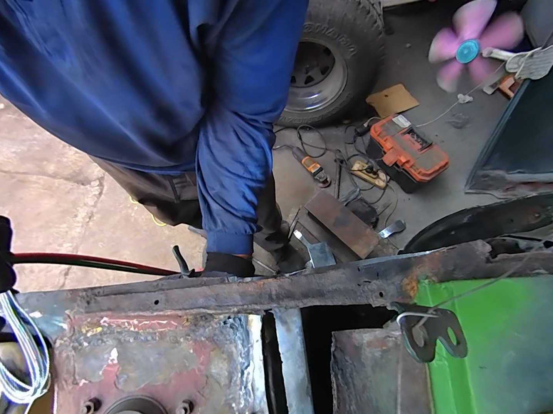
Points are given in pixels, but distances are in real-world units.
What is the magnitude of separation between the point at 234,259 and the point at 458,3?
1430 millimetres

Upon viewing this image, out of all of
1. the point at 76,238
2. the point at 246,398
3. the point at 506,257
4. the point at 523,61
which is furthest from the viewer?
the point at 76,238

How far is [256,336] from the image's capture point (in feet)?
1.00

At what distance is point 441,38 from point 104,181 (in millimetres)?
1842

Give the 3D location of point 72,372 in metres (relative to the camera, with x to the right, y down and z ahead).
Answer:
(-0.224, 0.183, 0.275)

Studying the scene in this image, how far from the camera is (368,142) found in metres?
1.45

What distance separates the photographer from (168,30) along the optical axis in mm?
207

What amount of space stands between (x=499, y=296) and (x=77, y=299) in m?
0.44

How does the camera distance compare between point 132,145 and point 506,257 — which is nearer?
point 506,257

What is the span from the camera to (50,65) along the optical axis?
0.23m

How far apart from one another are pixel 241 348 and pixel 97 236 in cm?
141.1

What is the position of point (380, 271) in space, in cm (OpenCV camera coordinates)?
(11.2, 7.0, 26.8)

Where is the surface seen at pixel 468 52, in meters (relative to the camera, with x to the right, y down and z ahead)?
(0.702, -0.568, 0.916)

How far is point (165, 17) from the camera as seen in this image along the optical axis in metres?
0.20

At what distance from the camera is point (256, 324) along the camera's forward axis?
0.31 meters

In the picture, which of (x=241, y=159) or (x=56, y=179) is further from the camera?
(x=56, y=179)

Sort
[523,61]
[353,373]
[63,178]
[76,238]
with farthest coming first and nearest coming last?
[63,178], [76,238], [523,61], [353,373]

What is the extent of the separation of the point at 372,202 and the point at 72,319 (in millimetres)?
1309

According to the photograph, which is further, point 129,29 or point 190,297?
point 190,297

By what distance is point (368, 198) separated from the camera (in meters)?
1.37

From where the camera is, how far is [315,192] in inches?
54.36

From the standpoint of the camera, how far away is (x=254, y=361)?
0.962 ft

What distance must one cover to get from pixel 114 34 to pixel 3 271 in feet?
0.73
